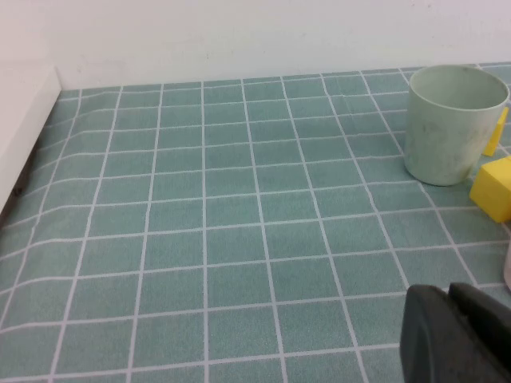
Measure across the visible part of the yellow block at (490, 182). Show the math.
Real size: about 4.5 cm
Edge pixels: (490, 162), (490, 216)
Apparent size = 216 - 162 = 54 px
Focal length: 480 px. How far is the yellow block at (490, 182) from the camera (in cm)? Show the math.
Distance = focal length * real size / apparent size = 480 * 4.5 / 54 = 40.0 cm
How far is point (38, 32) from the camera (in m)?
0.571
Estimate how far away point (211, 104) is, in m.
0.577
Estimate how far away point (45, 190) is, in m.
0.464
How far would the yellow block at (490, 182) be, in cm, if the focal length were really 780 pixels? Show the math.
Distance = focal length * real size / apparent size = 780 * 4.5 / 54 = 65.0 cm
